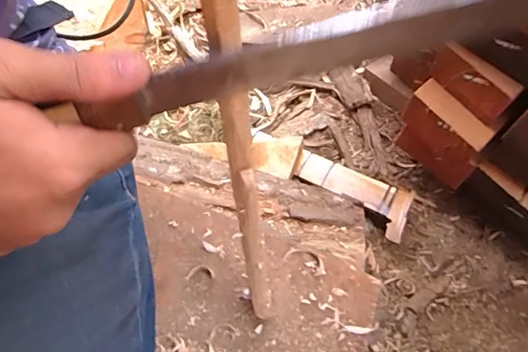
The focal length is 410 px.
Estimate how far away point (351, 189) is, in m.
0.701
